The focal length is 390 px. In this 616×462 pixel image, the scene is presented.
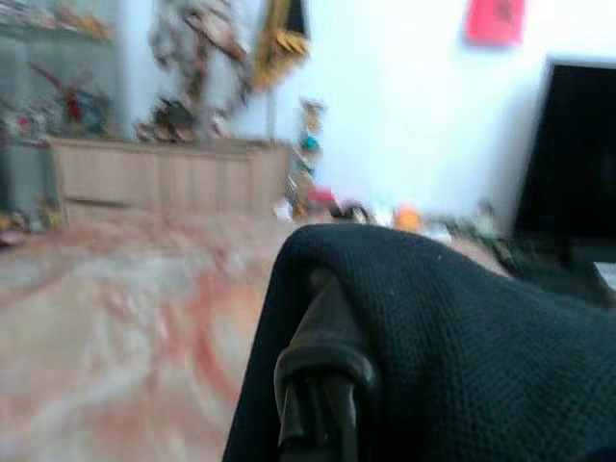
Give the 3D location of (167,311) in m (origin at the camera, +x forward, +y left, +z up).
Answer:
(0.472, 0.171, -0.103)

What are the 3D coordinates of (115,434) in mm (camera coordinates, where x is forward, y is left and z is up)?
(290, 145, -156)

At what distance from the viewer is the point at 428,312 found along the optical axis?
0.211ft

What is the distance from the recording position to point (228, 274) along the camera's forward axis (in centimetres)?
59.7

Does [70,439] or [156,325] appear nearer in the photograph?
[70,439]

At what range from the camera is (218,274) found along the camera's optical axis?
59.5 cm

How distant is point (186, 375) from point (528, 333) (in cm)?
35.3

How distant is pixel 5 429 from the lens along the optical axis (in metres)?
0.288

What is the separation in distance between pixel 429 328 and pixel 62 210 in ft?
4.142

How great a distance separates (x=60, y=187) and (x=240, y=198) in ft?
1.629

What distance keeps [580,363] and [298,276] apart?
2.21 inches

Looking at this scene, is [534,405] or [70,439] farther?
[70,439]

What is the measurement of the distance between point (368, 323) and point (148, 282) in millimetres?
543

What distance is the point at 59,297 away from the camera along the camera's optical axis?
0.484 m

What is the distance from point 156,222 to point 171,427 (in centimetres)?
62.4

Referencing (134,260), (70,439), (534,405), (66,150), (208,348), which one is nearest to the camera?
(534,405)

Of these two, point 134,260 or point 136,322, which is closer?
point 136,322

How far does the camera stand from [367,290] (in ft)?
0.226

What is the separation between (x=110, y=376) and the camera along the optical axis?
0.351 meters

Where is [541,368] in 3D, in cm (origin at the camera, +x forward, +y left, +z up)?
(6.1, -3.7, -2.2)

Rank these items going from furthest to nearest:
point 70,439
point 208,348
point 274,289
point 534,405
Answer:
1. point 208,348
2. point 70,439
3. point 274,289
4. point 534,405

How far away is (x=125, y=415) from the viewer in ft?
1.014

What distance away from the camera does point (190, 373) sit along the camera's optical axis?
0.364 metres
